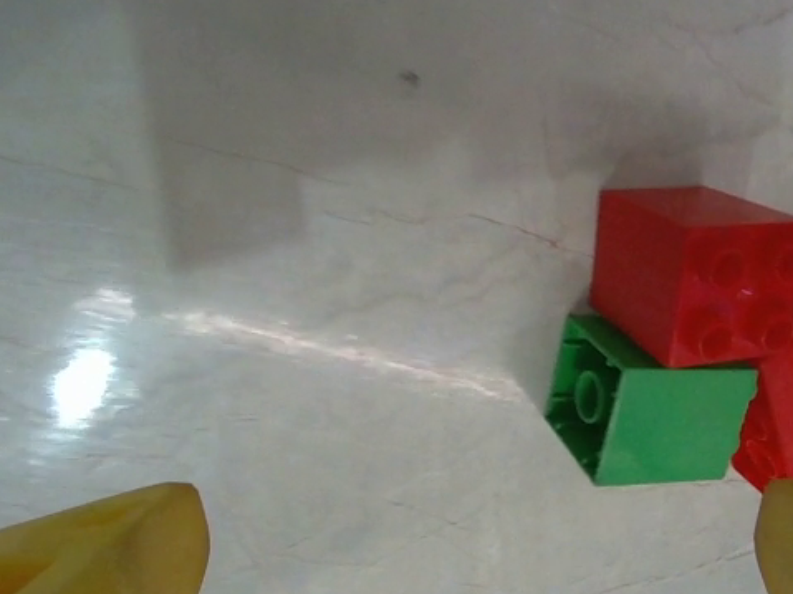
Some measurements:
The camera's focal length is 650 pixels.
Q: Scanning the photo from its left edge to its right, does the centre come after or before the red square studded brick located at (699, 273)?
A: Before.
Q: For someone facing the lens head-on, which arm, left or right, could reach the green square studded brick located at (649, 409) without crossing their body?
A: Left.
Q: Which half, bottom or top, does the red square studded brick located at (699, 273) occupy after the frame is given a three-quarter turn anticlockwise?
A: Bottom.
